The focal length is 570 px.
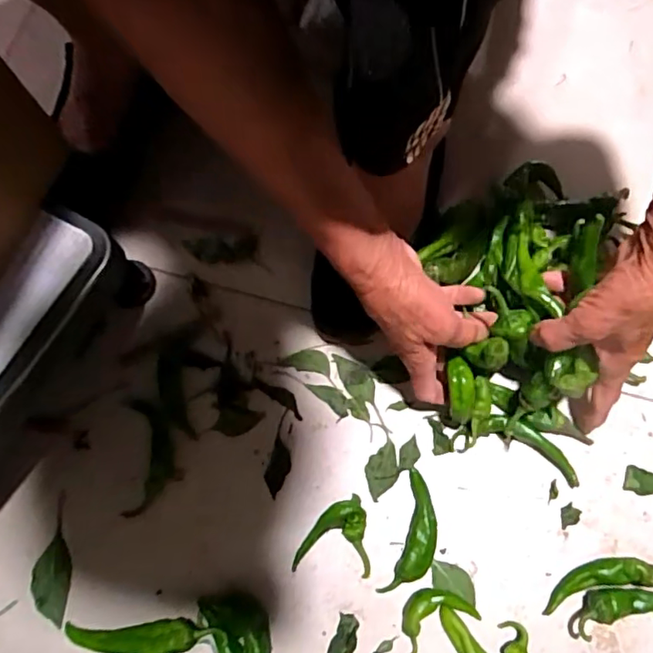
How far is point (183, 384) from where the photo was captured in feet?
1.659

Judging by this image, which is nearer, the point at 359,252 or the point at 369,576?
the point at 359,252

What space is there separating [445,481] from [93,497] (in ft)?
0.965

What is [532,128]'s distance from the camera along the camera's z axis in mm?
569

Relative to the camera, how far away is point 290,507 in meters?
0.460

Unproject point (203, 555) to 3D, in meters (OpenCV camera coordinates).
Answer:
(-0.099, 0.186, 0.452)

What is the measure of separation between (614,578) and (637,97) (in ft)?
1.504

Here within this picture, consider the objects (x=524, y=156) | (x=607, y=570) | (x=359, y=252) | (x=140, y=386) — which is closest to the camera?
(x=359, y=252)

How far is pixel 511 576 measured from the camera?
425 mm

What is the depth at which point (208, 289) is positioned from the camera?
0.538 m

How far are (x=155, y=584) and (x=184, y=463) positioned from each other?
0.098 metres

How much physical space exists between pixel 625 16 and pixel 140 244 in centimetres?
54.1

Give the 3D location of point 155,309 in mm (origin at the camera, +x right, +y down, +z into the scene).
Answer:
(-151, -13, 534)

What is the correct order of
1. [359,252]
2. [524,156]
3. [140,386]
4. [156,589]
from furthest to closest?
[524,156], [140,386], [156,589], [359,252]

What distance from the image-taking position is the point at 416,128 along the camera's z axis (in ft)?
0.952

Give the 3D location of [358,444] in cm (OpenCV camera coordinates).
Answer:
(2.8, 10.1, 47.4)

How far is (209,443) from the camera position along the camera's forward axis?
1.601ft

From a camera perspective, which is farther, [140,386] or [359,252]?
[140,386]

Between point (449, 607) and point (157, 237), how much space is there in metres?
0.411

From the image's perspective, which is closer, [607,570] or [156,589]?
[607,570]

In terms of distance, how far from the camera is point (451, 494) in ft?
1.487

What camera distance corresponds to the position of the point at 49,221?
18.14 inches

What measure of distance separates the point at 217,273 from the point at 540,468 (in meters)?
0.337
